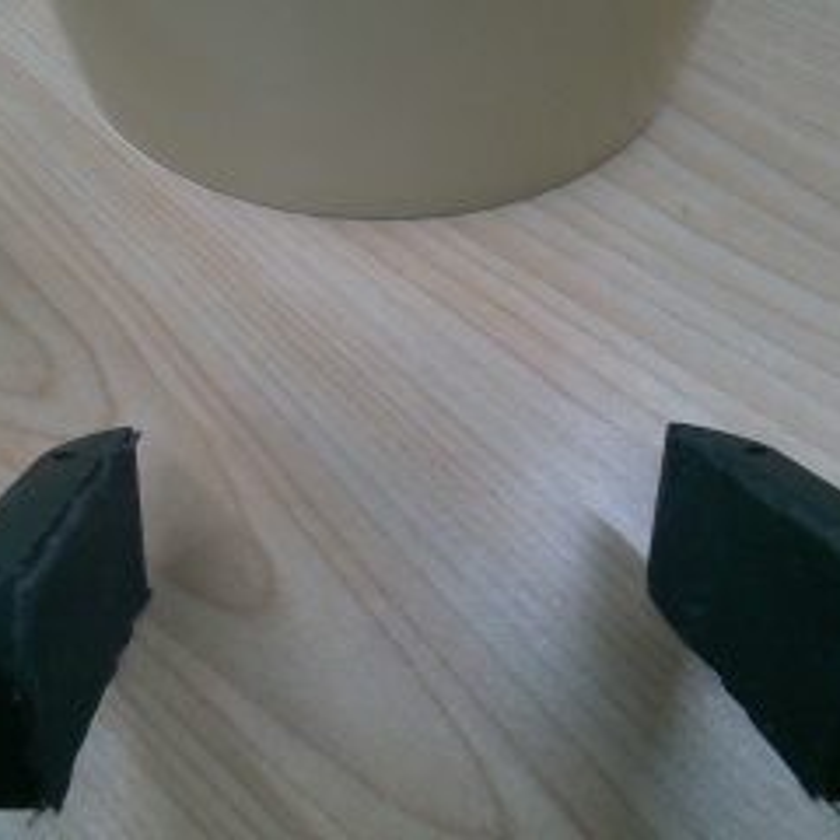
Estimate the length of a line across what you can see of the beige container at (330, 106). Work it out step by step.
Real size ~ 10.6 cm
Opposite edges: (103, 108), (659, 108)
Size in pixels = 659 - 103 = 556 px
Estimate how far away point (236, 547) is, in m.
0.11
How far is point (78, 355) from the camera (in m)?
0.12
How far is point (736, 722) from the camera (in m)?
0.10
